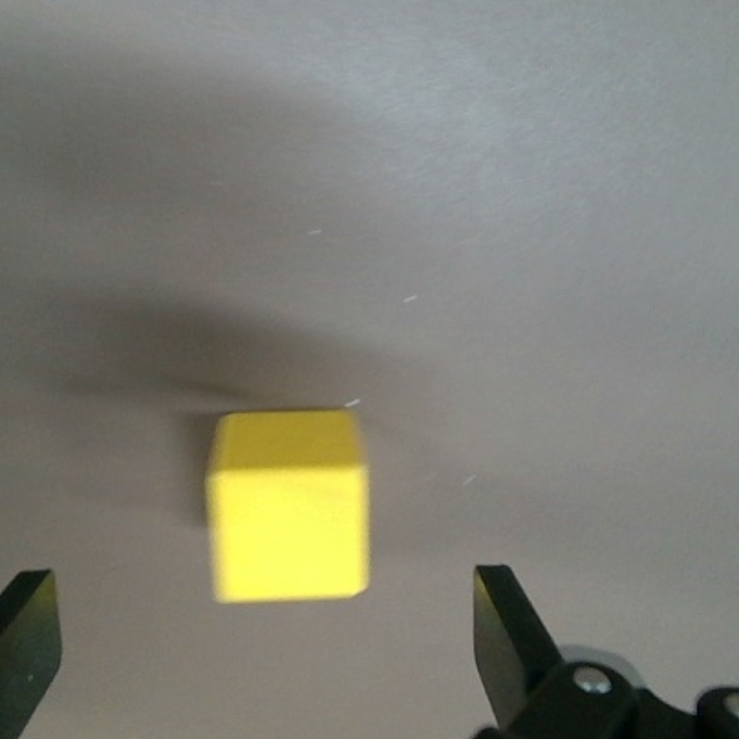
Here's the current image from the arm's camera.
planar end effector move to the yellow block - right 0.2 centimeters and up 0.3 centimeters
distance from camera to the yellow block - 23.4 centimeters
